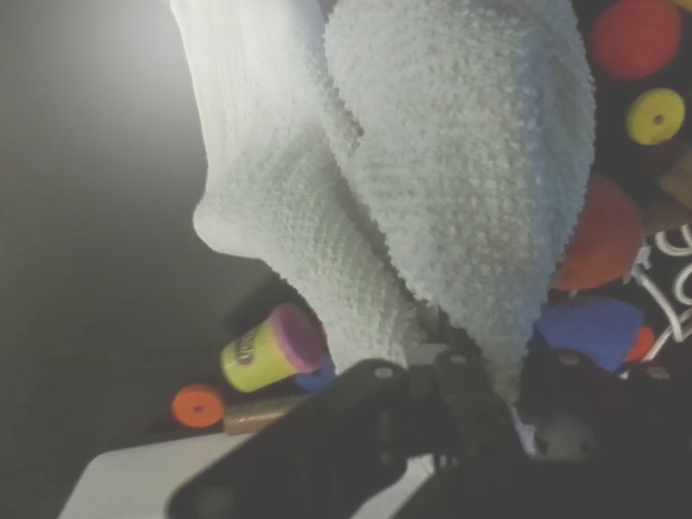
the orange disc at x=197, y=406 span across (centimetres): 3.9
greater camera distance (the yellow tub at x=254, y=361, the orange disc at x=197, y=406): orange disc
